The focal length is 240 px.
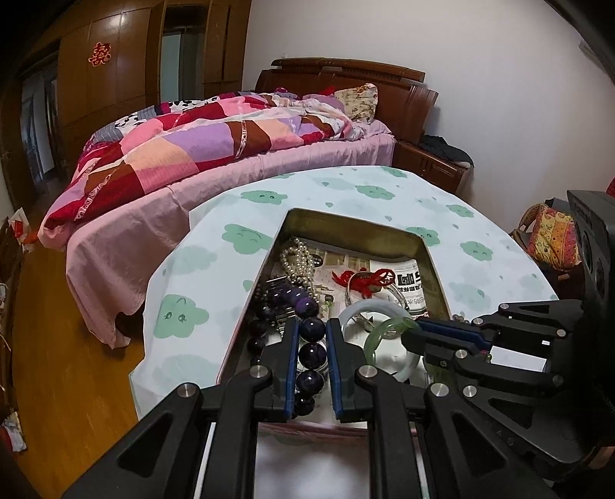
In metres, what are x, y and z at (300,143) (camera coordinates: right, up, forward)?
(-0.046, 0.563, 1.001)

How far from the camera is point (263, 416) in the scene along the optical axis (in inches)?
2.56

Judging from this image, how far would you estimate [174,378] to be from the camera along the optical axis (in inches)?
5.21

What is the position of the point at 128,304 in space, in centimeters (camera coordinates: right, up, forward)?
(-61.1, -13.5, 61.4)

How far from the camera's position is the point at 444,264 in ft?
0.898

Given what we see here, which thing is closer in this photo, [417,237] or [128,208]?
[417,237]

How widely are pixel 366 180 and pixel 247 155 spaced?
1.989ft

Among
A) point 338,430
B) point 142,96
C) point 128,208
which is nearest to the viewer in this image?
point 338,430

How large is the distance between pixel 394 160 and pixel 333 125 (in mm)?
593

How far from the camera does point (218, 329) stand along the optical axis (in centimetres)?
16.8

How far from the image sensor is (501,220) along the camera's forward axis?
4.641ft

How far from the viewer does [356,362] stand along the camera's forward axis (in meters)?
0.085

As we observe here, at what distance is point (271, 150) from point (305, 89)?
4.814 ft

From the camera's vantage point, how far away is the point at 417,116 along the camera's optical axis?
4.401 feet

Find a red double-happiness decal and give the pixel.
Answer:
(100, 54)

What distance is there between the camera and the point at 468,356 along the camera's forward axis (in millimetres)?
99

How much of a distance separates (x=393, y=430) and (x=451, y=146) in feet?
6.641

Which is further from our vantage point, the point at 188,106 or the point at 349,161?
the point at 188,106
